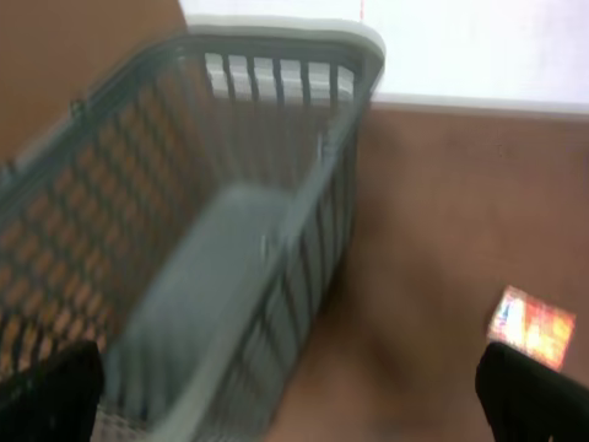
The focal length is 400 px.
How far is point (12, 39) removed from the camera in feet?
1.563

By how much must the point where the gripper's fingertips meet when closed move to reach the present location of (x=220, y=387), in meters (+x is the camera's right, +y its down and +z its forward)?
(-0.037, 0.054, 0.114)

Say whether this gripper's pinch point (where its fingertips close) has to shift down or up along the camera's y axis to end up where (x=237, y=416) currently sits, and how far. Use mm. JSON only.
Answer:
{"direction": "down", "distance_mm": 116}

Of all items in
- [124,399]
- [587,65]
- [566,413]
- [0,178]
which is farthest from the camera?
[587,65]

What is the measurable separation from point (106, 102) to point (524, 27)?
1.900ft

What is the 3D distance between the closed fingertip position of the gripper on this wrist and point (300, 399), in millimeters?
399

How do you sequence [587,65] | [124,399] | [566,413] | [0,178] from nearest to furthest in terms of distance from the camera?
[566,413]
[0,178]
[124,399]
[587,65]

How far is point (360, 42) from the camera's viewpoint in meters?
0.363

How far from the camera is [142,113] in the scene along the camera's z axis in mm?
479

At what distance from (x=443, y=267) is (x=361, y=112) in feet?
0.928

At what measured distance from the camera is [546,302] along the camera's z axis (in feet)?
1.563

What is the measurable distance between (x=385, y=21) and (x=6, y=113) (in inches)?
22.26

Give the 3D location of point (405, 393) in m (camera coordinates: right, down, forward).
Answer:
(0.122, 0.191, 0.442)

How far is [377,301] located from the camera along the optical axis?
515 mm

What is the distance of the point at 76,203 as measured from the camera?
429mm

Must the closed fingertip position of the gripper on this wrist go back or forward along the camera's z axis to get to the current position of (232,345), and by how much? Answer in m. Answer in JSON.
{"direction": "forward", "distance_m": 0.123}

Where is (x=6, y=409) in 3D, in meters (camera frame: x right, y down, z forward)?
(-0.050, 0.033, 0.067)

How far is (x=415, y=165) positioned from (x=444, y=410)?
1.224 ft

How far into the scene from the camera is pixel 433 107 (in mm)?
733

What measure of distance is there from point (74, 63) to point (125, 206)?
0.242m

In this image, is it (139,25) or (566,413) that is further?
(139,25)

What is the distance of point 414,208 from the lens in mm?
599

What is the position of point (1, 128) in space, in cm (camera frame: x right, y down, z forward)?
(-37.0, -11.7, 49.1)

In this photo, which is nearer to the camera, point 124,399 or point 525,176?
point 124,399

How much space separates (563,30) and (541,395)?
26.21 inches

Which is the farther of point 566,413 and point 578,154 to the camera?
point 578,154

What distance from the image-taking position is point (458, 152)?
2.141 feet
